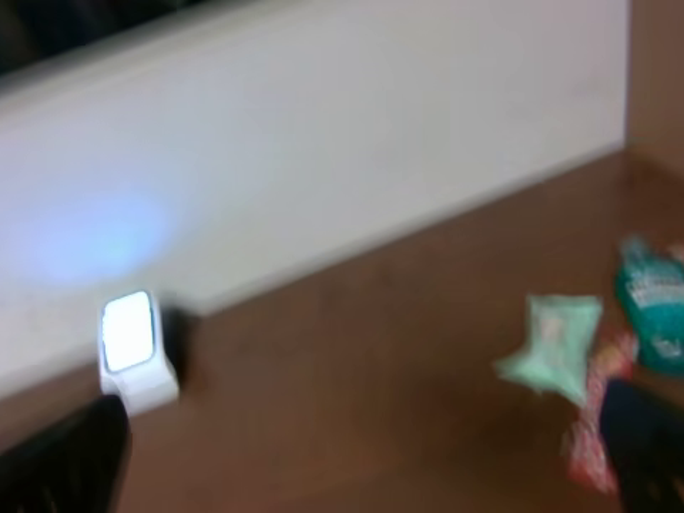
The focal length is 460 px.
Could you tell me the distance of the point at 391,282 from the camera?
655 millimetres

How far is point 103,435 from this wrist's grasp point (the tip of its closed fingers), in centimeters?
4.7

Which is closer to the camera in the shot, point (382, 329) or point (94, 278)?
point (382, 329)

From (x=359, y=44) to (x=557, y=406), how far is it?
1.548 ft

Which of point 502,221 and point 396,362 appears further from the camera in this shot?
point 502,221

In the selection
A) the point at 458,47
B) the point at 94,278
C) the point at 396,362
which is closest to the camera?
the point at 396,362

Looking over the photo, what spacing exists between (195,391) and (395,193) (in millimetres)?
397

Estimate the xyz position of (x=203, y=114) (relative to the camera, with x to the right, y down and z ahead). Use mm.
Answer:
(-173, -178, 582)

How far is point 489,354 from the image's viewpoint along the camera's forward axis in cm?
51.9

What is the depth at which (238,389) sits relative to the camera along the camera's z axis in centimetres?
59.3

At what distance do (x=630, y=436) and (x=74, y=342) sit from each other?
0.800m

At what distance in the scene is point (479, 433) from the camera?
454 millimetres

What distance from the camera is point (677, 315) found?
1.467 feet

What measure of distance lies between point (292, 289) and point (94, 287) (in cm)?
28.6

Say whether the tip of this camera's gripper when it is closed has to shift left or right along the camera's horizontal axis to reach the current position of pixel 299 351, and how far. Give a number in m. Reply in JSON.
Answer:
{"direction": "left", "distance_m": 0.057}

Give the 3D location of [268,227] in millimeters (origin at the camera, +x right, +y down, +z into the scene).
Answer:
(-108, -43, 687)

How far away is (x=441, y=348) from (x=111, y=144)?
47.5 cm

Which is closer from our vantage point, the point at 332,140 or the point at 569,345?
the point at 569,345

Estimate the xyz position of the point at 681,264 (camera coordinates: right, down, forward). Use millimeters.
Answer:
(371, 9, 490)

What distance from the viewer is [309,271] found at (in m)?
0.731

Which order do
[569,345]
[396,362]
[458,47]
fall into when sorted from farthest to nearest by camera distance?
[458,47], [396,362], [569,345]

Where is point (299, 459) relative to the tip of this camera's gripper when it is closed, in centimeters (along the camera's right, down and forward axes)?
(-4.7, 18.2, 39.8)

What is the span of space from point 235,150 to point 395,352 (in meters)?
0.333

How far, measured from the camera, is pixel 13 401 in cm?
71.1

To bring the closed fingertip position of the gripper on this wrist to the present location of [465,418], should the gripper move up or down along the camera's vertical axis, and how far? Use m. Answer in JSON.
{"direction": "down", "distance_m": 0.131}

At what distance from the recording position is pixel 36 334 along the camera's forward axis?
27.63 inches

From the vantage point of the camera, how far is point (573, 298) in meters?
0.541
